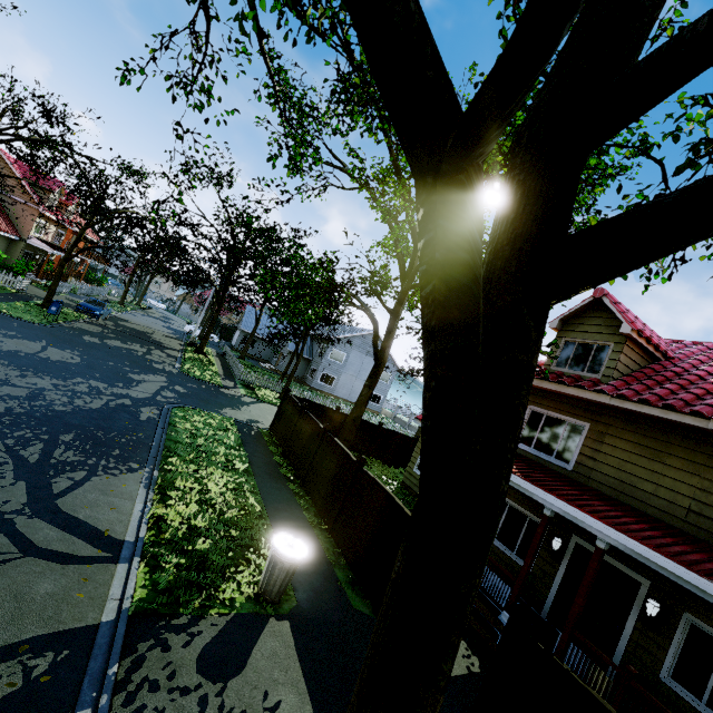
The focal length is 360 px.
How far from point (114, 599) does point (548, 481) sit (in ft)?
30.3

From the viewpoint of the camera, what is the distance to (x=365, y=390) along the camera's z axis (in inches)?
669

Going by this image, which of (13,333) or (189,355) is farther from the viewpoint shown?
(189,355)

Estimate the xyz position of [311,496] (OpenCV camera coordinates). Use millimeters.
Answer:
(-1444, 4473, 11406)

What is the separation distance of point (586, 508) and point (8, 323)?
78.7 ft

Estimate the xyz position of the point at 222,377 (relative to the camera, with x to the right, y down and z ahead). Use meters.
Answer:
(-10.06, 1.54, 26.72)

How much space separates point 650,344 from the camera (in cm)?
1014

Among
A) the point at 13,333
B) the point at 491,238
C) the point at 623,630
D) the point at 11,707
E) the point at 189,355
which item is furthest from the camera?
the point at 189,355

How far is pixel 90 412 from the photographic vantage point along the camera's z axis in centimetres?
1121

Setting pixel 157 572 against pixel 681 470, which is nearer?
pixel 157 572

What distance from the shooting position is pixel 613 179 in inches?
323

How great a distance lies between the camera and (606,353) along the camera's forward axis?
10281mm

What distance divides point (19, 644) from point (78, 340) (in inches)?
768

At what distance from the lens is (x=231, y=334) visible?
5578 centimetres

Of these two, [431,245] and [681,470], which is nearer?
[431,245]

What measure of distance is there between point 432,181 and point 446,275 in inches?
17.5

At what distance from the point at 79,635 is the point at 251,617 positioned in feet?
7.72

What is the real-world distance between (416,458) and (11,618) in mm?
14150

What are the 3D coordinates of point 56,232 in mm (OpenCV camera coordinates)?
(-30424, -12587, 36125)

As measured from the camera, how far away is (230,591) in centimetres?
626

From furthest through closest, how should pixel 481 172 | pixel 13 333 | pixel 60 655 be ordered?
pixel 13 333
pixel 60 655
pixel 481 172

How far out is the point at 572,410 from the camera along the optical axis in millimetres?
10453

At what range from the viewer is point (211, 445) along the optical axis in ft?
39.3
